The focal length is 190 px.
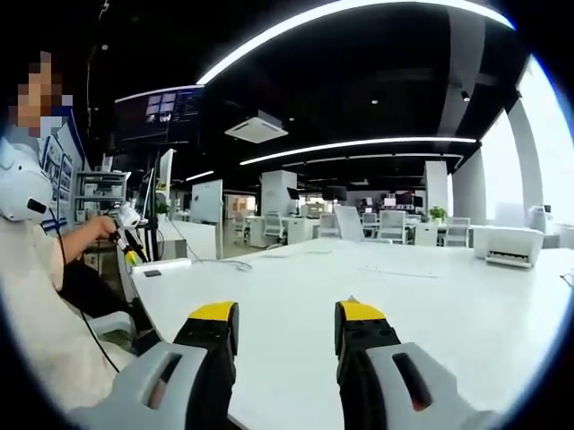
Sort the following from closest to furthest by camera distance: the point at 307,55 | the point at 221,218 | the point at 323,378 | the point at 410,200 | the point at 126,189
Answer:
the point at 323,378
the point at 307,55
the point at 221,218
the point at 126,189
the point at 410,200

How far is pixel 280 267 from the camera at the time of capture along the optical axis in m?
0.62

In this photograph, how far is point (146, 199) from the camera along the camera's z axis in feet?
2.26

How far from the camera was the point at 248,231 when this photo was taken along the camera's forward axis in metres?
4.96

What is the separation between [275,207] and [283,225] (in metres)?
0.91

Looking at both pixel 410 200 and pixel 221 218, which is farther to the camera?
pixel 410 200

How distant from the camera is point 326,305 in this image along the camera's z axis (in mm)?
350

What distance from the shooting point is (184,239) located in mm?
1836

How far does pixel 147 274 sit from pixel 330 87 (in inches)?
118.94

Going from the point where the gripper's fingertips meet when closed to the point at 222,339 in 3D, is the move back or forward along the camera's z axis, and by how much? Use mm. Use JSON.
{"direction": "back", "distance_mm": 63}

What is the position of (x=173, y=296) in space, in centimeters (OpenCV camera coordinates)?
(-25.0, 17.3, 33.8)

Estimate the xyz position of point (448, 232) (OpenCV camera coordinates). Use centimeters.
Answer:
(258.2, 23.2, 217.7)

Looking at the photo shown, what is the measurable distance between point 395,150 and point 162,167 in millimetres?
5508

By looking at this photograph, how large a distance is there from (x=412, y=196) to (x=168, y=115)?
19.476 ft

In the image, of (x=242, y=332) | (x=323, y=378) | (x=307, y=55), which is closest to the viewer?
(x=323, y=378)

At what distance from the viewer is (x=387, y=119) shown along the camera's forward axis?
2938mm

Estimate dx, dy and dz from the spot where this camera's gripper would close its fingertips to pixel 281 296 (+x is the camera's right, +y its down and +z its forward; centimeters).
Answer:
(-2.3, 12.0, 27.1)

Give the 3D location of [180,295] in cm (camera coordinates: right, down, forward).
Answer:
(-23.6, 17.3, 34.9)

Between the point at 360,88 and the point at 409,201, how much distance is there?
12.844ft

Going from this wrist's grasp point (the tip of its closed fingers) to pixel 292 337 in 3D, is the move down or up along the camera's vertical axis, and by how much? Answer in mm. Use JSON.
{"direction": "down", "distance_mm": 126}

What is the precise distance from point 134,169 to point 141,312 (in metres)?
1.24

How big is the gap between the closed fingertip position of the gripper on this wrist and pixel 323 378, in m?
0.14

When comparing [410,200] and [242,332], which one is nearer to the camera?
[242,332]

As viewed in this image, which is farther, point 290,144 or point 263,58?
point 290,144

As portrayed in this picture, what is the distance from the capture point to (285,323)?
28.5 cm

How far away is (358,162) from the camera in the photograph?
4.81 meters

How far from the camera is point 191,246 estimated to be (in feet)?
6.27
